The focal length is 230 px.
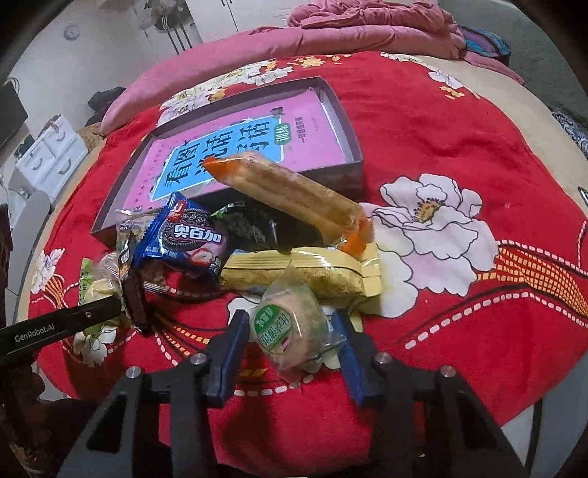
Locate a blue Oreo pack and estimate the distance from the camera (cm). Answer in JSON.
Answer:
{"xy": [187, 235], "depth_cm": 14.1}

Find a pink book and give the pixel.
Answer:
[239, 147]

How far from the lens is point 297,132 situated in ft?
0.747

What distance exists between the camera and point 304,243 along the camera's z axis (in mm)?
131

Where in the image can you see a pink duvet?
(330, 32)

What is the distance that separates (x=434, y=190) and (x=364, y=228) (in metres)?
0.077

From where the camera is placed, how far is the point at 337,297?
12.6 centimetres

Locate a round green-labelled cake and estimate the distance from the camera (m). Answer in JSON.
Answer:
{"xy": [290, 327], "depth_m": 0.103}

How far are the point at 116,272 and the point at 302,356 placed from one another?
0.180 m

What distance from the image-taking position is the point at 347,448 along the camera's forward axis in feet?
0.287

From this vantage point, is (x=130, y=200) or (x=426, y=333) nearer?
(x=426, y=333)

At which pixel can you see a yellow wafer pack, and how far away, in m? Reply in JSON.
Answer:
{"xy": [302, 272], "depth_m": 0.118}

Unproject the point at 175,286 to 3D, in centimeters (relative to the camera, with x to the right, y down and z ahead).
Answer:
(-9.4, 2.3, 16.3)

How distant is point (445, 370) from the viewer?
0.209 ft

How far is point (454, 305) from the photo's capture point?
0.107 m

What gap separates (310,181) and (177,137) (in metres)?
0.314

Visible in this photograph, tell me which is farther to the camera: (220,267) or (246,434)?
(220,267)

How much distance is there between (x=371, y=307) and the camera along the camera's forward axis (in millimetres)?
121

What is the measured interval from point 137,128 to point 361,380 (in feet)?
2.097

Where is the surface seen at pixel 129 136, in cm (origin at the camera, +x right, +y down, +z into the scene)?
(-41.0, -30.7, 39.9)

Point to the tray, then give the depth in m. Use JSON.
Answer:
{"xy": [342, 120], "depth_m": 0.193}

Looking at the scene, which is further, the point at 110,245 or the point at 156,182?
the point at 156,182

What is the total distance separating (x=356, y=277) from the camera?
4.39 inches
